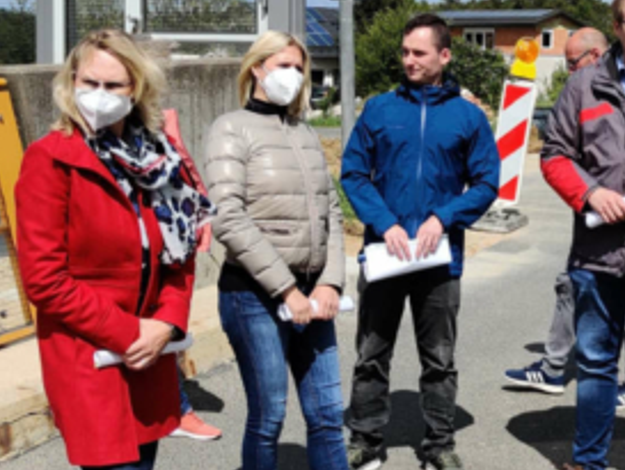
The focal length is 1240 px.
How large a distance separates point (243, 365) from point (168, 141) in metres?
1.03

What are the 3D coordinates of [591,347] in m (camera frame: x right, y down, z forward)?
(1.10, 0.44, 4.84)

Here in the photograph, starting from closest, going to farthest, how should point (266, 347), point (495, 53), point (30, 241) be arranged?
point (30, 241), point (266, 347), point (495, 53)

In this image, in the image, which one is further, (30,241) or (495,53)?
(495,53)

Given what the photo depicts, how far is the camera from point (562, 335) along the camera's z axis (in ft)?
21.7

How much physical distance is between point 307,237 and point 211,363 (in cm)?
300

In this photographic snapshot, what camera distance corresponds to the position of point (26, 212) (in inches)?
132

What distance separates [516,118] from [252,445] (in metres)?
7.34

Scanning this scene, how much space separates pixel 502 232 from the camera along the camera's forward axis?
1180 cm

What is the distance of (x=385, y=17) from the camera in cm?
6093

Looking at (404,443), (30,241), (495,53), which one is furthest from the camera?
(495,53)

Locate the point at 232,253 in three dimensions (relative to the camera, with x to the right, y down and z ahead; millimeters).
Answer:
(-272, 62, 4310)

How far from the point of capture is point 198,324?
7587mm

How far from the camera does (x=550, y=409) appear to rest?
635 cm

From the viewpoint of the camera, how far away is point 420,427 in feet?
20.1

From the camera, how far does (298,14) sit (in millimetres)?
9586

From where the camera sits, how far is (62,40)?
10876 millimetres

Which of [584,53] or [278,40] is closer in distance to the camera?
[278,40]

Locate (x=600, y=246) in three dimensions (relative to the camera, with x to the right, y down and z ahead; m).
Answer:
(1.11, 0.05, 4.70)

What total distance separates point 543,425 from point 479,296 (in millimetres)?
3112

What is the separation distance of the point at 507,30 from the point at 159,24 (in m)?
68.3

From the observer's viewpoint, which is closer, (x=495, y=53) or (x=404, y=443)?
(x=404, y=443)

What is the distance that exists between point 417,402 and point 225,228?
8.49ft
